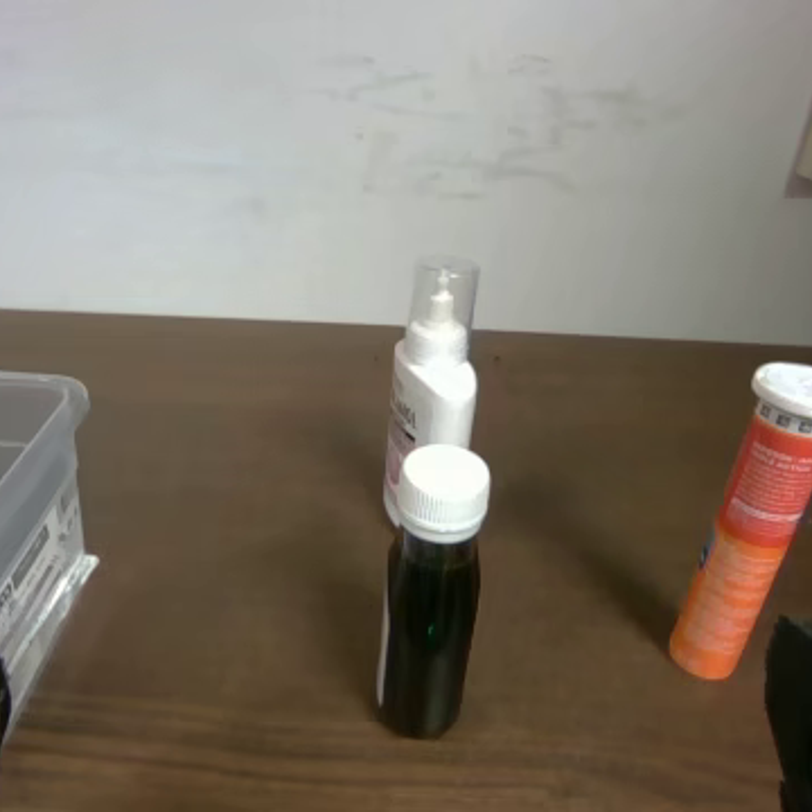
[request] Would the tool's pointing direction hit within 50 millimetres of the dark bottle located at [431, 610]? True or false?
[reply] false
[request] Would the tool's pointing direction hit within 40 millimetres of the white bottle located at [436, 382]? True or false?
[reply] false
[request] For alignment with the container located at [806, 404], would you move the gripper left or right?
[reply] right
[request] Advance the TCP 250 millimetres along its approach direction: would it remain short of the container located at [806, 404]? True or false?
[reply] false
[request] Please estimate how far the dark bottle located at [431, 610] lies ahead of the gripper tips along its pointing axis.
[reply] 124 millimetres
[request] Determine if the end effector, advanced 130 millimetres along its pointing direction, would still be short of the white bottle located at [436, 382]. True or false?
[reply] true
